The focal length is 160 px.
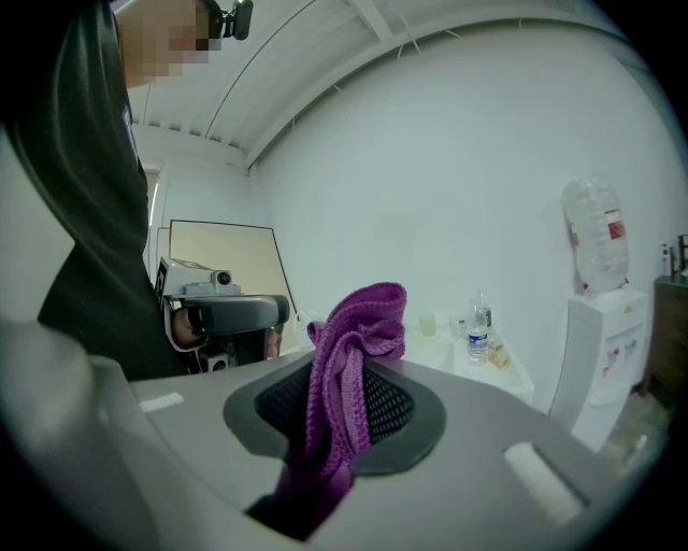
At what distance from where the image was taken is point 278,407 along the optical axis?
0.204ft

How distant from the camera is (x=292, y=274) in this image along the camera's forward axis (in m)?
1.370

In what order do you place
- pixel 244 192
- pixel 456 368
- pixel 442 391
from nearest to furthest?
pixel 442 391
pixel 456 368
pixel 244 192

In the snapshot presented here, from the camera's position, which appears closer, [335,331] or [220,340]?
[335,331]

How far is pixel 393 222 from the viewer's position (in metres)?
0.868

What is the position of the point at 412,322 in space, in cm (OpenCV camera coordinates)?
(38.6, 27.8, 84.7)

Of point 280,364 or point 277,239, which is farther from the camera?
point 277,239

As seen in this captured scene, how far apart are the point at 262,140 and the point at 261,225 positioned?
953 mm

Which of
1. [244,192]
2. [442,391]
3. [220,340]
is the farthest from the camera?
[244,192]

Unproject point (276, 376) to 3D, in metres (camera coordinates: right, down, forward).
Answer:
(-0.032, 0.049, 0.067)

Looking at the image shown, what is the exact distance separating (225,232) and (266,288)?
584mm

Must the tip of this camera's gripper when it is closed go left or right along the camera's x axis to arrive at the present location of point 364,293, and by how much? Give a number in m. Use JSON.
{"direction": "right", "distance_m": 0.022}

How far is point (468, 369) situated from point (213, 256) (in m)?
1.578

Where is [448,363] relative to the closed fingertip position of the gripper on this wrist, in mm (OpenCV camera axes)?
(395, 279, 383)

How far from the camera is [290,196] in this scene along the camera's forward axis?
52.73 inches

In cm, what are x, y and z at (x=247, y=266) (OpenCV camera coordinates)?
(-77.2, -5.0, 120.9)

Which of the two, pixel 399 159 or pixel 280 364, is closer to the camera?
pixel 280 364

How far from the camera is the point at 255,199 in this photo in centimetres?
162.4

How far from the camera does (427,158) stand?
724mm

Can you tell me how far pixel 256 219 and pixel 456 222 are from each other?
1.799 metres

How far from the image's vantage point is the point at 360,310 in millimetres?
99

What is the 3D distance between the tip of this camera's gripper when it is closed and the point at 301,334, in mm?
845

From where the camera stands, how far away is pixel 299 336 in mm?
869

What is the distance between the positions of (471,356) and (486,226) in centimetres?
58.7

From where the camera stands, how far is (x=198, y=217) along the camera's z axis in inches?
45.25

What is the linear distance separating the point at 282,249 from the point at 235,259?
422mm

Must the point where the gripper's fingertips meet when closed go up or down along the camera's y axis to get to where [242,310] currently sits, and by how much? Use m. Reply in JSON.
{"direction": "up", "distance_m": 0.021}
